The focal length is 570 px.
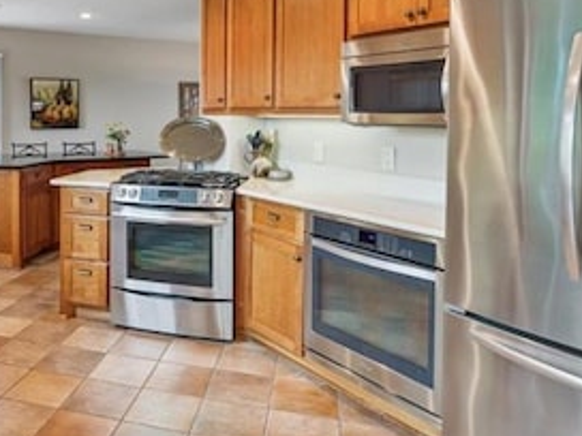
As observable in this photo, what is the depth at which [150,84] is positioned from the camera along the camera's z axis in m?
7.75

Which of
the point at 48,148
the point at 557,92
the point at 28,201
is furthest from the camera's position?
the point at 48,148

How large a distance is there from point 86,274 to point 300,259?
144 cm

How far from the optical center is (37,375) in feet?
9.14

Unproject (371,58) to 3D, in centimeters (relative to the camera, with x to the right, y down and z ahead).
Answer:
(35, -76, 283)

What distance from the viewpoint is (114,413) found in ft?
8.35

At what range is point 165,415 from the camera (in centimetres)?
259

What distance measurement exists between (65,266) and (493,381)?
2544mm

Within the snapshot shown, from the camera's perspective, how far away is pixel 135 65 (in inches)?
296

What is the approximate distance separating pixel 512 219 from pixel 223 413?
4.86ft

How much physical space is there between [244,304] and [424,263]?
1.26 m

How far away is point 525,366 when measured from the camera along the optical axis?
77.3 inches

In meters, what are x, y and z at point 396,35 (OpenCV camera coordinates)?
(0.45, -0.84, 2.71)

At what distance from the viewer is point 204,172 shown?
395 centimetres

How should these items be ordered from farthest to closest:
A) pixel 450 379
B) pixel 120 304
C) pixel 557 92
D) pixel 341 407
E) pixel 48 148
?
pixel 48 148, pixel 120 304, pixel 341 407, pixel 450 379, pixel 557 92

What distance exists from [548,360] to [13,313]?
3004 mm

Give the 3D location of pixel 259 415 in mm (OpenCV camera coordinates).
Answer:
(-175, 849, 2712)

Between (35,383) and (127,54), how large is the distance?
5.70 metres

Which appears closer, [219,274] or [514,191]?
[514,191]

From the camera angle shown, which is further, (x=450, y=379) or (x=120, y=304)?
(x=120, y=304)

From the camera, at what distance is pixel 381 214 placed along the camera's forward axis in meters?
2.67

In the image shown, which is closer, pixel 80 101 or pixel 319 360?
pixel 319 360

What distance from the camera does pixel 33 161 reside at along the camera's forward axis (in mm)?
4792
